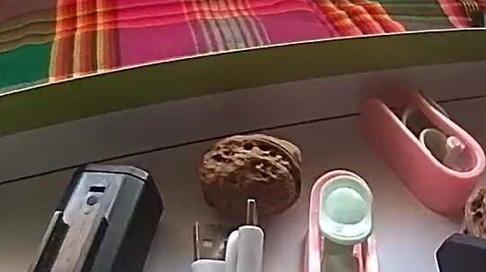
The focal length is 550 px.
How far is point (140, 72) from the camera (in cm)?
15.3
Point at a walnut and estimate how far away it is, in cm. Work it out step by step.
Pixel: (261, 167)
Edges: (200, 179), (301, 175)
Apparent size = √((301 - 200)² + (179 - 175)²) = 101 px
True size ≈ 2.8 cm
Depth = focal length · true size / apparent size = 550 · 2.8 / 101 = 15.2 cm
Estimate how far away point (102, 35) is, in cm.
22.2
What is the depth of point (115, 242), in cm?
13.0
